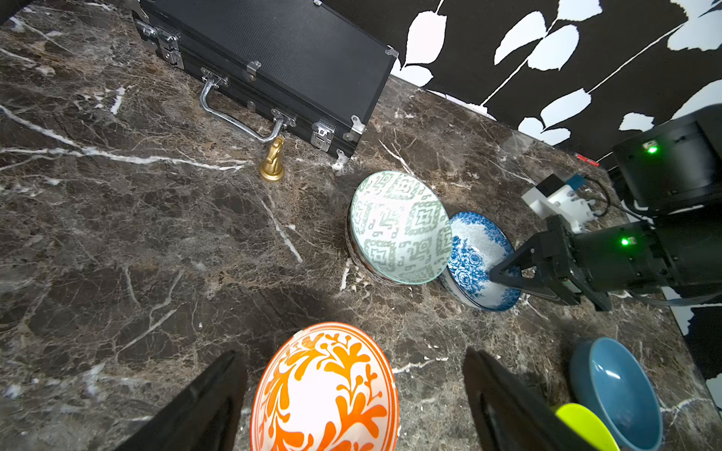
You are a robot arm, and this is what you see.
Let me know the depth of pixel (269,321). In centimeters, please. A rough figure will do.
25 centimeters from the camera.
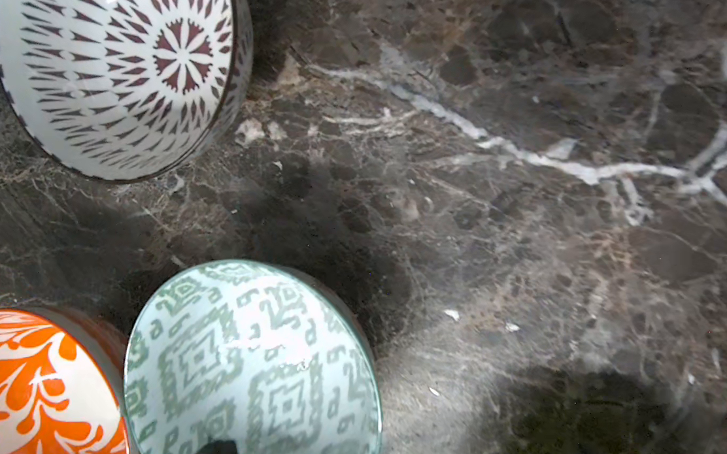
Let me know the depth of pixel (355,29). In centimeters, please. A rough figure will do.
21 centimeters from the camera.
